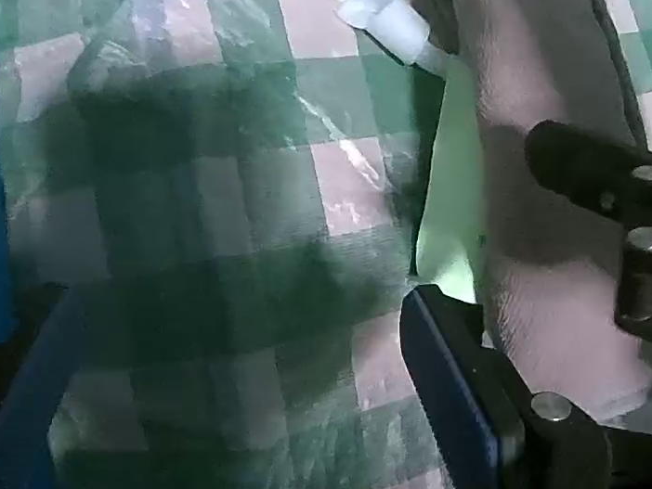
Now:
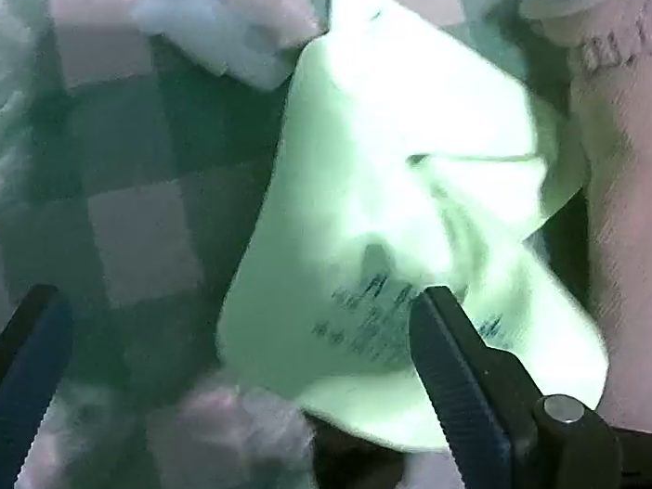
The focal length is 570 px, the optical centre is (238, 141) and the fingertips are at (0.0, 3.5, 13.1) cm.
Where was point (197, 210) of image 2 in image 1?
[391, 164]
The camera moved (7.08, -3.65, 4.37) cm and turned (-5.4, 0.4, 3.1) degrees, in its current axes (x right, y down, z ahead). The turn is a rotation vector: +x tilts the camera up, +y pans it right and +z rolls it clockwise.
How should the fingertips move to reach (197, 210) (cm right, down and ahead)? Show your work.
In image 1: (391, 164)
Lens distortion: small
Without the rotation = (391, 164) rotated by (5.4, -0.4, -3.1) degrees = (387, 102)
Parallax in x = 387 - 197 = 190 px
Pixels from centre = 387 - 238 = 149 px
Depth = (focal length · move right - pixels from centre · move ahead) / parallax = (570 · 7.08 - 149 · 4.37) / 190 = (4035.6 - 651.13) / 190 = 3384.47 / 190 = 17.8 cm
Right of the camera = (x - centre x) · depth / focal length = (197 - 238) · 17.8 / 570 = -1.3 cm
Down from the camera = (y - centre y) · depth / focal length = (210 - 141) · 17.8 / 570 = 2.2 cm
From the fingertips = (right, down, depth) - fingertips = (-1.3, 2.2, 17.8) - (0.0, 3.5, 13.1) = (-1.3, -1.3, 4.7) cm
Would closing now pinch that exact spot? no
